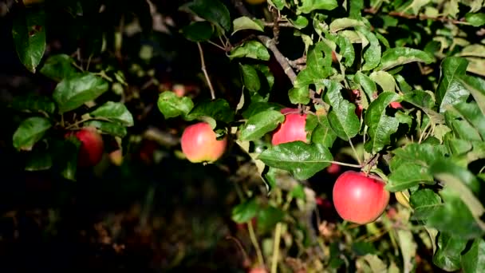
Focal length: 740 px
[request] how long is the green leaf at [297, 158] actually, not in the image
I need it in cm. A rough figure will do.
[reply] Approx. 9 cm
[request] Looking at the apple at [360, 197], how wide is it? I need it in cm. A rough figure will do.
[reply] Approx. 7 cm
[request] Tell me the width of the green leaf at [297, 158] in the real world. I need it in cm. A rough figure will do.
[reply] Approx. 5 cm
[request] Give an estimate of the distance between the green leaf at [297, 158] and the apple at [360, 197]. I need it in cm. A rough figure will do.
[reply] Approx. 10 cm
